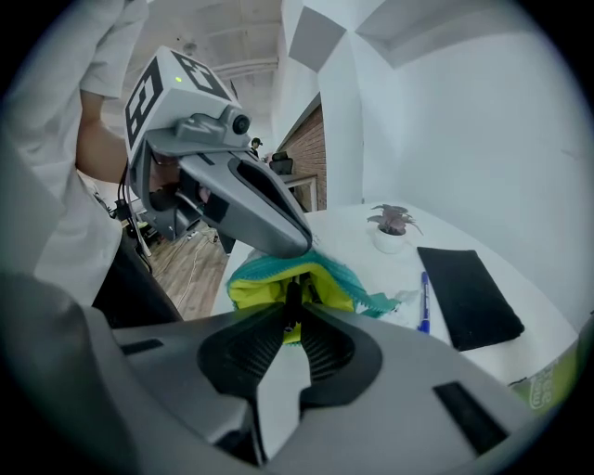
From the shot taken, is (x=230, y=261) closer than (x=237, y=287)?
No

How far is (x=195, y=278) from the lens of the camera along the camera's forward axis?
1.276 metres

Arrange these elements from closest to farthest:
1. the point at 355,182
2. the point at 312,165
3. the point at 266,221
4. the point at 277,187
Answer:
the point at 266,221
the point at 277,187
the point at 355,182
the point at 312,165

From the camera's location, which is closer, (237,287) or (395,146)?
(237,287)

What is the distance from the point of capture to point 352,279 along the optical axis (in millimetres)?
96

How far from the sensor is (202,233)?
2258mm

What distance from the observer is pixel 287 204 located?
0.124 m

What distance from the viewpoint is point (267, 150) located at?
14.313 feet

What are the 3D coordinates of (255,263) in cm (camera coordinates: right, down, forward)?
(-3.4, 2.6, 11.4)

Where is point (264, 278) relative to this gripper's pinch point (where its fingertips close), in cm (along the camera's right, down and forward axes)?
(-1.8, -1.6, 0.4)

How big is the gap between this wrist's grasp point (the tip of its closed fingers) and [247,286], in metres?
0.035

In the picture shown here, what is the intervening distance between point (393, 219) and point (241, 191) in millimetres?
224

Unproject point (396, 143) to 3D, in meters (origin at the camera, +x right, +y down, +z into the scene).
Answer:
(0.416, -0.372, 0.443)

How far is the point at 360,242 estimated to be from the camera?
0.280 meters

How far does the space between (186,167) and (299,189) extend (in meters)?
2.577

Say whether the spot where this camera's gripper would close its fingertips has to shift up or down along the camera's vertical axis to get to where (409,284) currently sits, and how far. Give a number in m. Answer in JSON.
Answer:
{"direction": "down", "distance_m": 0.023}

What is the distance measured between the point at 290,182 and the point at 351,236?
1.200 meters

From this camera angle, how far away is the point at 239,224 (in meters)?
0.100

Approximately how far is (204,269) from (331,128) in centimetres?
173.9

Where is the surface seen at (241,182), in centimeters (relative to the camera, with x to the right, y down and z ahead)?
(-4.3, -4.1, 10.4)

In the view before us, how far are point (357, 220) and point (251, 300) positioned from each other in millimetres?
345

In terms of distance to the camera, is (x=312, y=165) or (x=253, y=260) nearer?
(x=253, y=260)

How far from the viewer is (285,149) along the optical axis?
11.042 ft

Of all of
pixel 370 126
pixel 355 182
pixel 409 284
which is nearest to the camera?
pixel 409 284

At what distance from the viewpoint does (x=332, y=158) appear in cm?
73.3

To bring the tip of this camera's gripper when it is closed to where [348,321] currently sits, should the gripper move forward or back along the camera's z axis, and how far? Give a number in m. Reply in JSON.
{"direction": "back", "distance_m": 0.049}

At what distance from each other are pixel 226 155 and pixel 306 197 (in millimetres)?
1990
